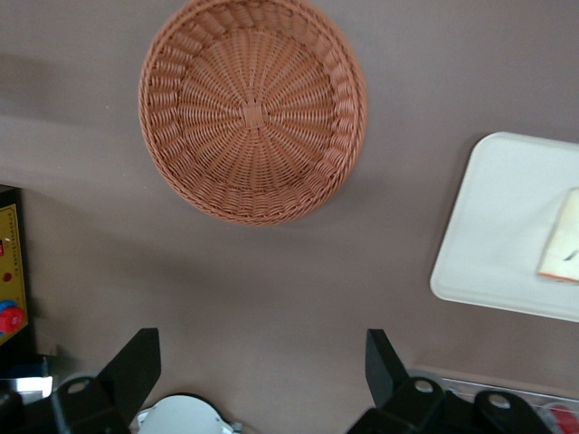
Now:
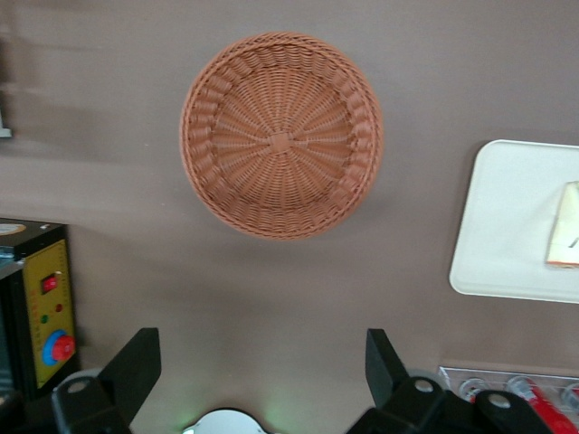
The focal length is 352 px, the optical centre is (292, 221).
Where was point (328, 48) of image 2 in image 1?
[310, 8]
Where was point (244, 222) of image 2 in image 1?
[208, 202]
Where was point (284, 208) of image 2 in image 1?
[254, 190]
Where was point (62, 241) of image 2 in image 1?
[13, 206]
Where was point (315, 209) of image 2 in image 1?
[287, 194]
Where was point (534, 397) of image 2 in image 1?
hidden
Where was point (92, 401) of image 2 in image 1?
on the gripper
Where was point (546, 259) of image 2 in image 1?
[539, 270]
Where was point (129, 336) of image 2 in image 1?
[86, 312]
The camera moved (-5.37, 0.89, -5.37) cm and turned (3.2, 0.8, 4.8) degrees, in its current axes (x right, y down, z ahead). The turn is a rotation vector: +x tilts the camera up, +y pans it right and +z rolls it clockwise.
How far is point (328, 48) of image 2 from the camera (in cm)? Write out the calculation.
Same point in image 1: (310, 8)
Lens distortion: small
Without the rotation = (310, 8) rotated by (-3.2, -0.8, -4.8) degrees = (288, 34)
Parallax in x = 288 − 328 = -40 px
Pixels from centre = 288 − 292 = -4 px
Depth = (focal length × move right − pixels from centre × move ahead) / parallax = (352 × (-5.37) − (-4) × (-5.37)) / (-40) = (-1890.24 − 21.48) / (-40) = -1911.72 / (-40) = 47.8 cm
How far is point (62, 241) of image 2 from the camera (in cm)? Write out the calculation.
Same point in image 1: (13, 206)
Lens distortion: small
Without the rotation = (13, 206) rotated by (-3.2, -0.8, -4.8) degrees = (5, 249)
Parallax in x = 5 − 62 = -57 px
Pixels from centre = 5 − 292 = -287 px
Depth = (focal length × move right − pixels from centre × move ahead) / parallax = (352 × (-5.37) − (-287) × (-5.37)) / (-57) = (-1890.24 − 1541.19) / (-57) = -3431.43 / (-57) = 60.2 cm
